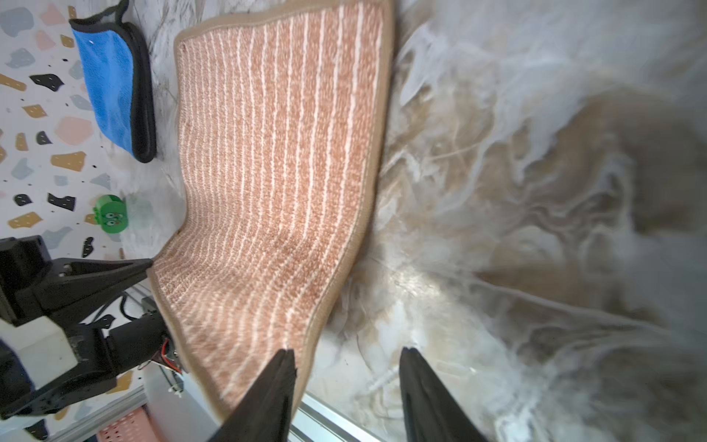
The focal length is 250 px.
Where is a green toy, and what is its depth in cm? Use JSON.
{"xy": [109, 210], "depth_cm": 45.4}
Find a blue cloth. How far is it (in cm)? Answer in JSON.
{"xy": [104, 51], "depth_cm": 32.5}
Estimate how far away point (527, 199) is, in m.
0.093
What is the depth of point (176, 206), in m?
0.311
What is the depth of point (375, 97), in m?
0.124
